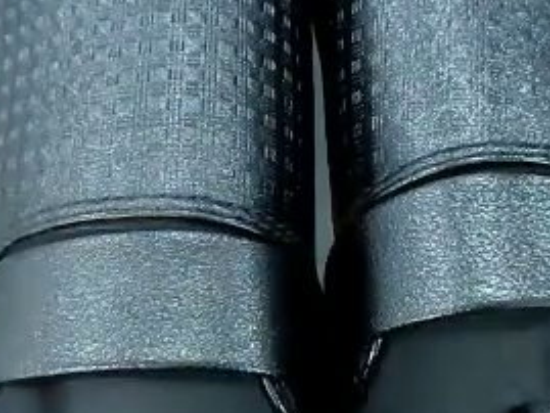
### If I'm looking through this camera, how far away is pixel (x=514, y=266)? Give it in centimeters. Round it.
11

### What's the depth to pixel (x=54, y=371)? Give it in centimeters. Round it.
11

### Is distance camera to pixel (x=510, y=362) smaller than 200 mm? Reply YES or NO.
YES.

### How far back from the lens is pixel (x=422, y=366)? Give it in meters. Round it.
0.11

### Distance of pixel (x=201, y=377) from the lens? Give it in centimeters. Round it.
11

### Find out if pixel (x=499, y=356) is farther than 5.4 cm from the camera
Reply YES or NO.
YES.

